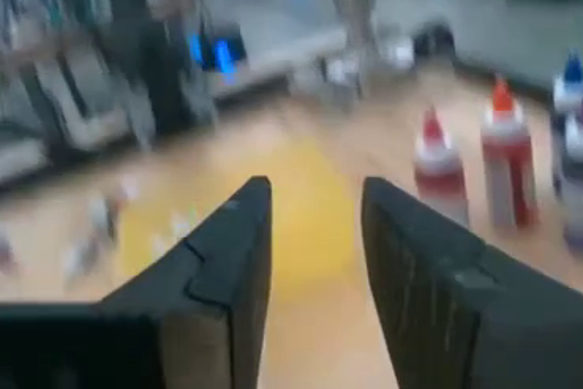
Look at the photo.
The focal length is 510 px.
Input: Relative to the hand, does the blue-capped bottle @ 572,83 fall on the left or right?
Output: right
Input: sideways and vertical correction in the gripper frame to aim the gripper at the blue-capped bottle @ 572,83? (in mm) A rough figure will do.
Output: right: 221 millimetres and down: 45 millimetres
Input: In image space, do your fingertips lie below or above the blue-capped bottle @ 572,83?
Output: below
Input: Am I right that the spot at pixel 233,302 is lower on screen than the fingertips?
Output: yes
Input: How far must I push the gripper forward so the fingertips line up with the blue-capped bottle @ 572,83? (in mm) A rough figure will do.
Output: 271 millimetres
